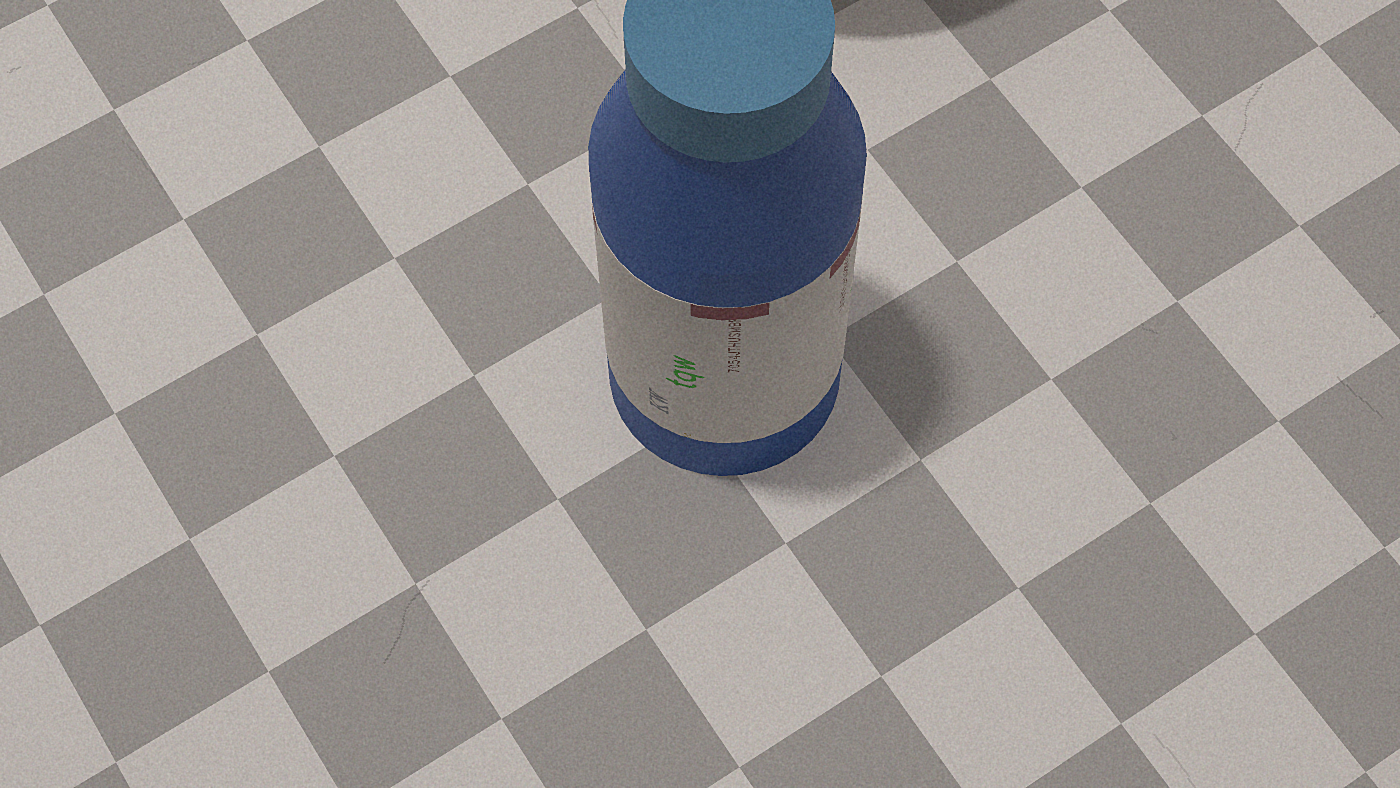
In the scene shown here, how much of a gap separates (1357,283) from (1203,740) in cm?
9.7

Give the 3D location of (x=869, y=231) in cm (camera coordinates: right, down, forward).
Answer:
(3.3, -3.1, 42.6)

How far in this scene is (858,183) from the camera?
34.0cm

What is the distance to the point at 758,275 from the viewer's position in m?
0.336

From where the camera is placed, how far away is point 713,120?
0.308 meters

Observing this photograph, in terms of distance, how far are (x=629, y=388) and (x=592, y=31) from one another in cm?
9.2

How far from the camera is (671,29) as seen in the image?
12.29 inches

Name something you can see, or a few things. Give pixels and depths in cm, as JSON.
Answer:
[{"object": "bottle", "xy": [726, 228], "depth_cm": 32.8}]

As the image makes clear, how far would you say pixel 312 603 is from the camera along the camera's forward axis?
395mm

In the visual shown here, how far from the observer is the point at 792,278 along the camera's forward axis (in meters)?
0.341

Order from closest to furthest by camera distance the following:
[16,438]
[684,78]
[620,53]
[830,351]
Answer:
1. [684,78]
2. [830,351]
3. [16,438]
4. [620,53]

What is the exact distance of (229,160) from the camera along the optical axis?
43.4cm

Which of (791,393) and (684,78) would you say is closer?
(684,78)

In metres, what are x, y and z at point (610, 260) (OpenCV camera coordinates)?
(-0.014, -0.021, 0.352)

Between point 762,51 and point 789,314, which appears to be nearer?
point 762,51

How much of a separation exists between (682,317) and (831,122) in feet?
0.137

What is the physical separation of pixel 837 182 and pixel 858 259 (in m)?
0.091

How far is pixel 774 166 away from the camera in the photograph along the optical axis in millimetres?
322
